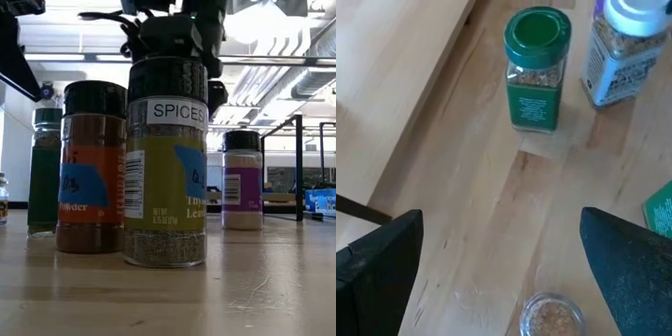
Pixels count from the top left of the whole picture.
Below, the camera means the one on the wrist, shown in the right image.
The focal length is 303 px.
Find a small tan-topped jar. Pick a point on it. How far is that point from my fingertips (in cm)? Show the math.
Where the fingertips would meet: pixel (498, 223), depth ≈ 11.0 cm
Small tan-topped jar: pixel (552, 318), depth ≈ 18.1 cm
Ahead = object depth - fingertip depth = 18.1 - 11.0 = 7.1 cm
Right of the fingertips ≈ 4.0 cm
Down from the fingertips ≈ 7.0 cm
Straight-line distance = sqrt(ahead^2 + right^2 + down^2) = sqrt(7.1^2 + 4.0^2 + 7.0^2) = 10.7 cm
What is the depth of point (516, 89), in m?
0.225
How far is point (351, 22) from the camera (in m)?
0.332
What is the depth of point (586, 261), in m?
0.241
